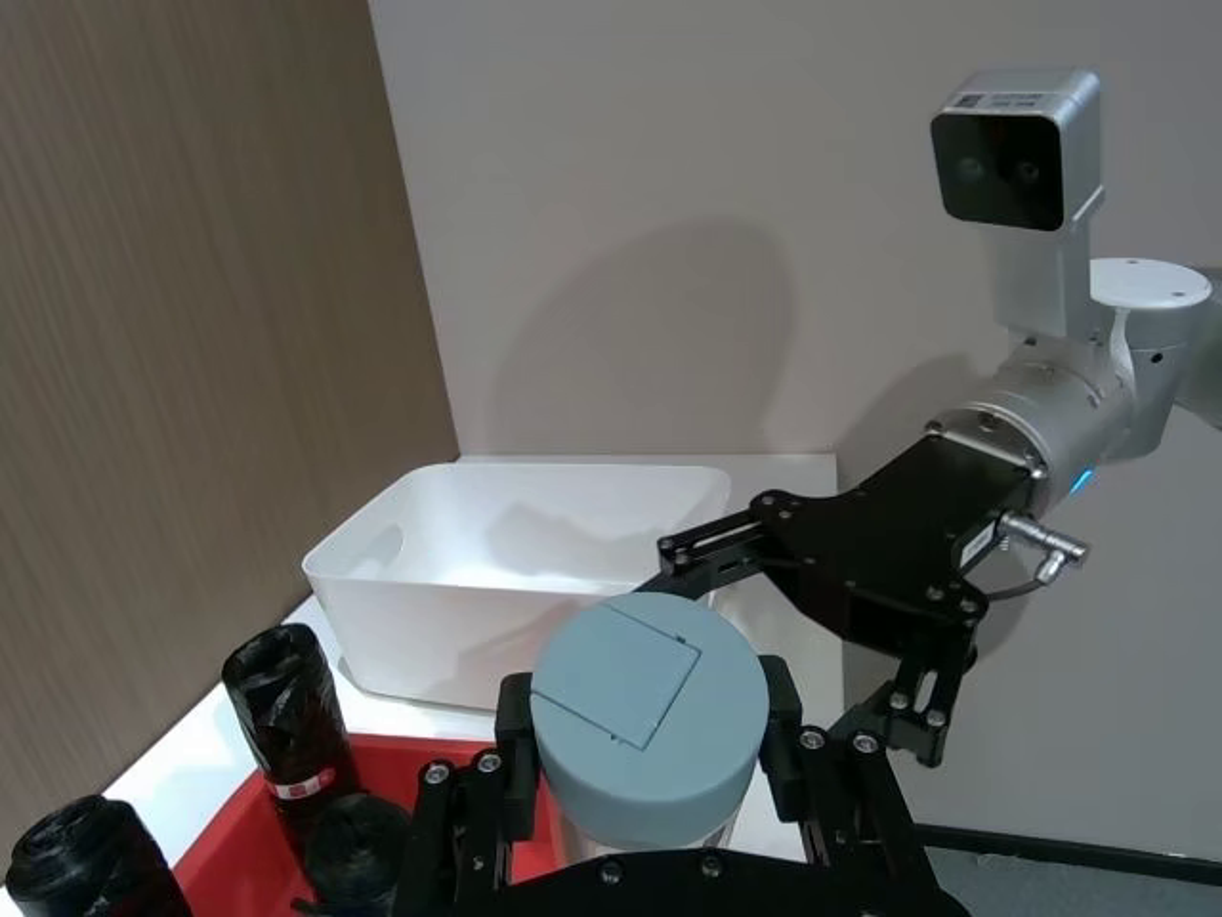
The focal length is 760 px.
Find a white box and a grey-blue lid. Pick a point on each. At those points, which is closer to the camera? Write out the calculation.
White box: pixel (503, 543), depth ≈ 70.5 cm
Grey-blue lid: pixel (646, 686), depth ≈ 16.1 cm
Depths: 16.1 < 70.5
Closer to the camera: grey-blue lid
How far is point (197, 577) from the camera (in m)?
0.60
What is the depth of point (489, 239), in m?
0.90
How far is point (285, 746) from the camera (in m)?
0.36
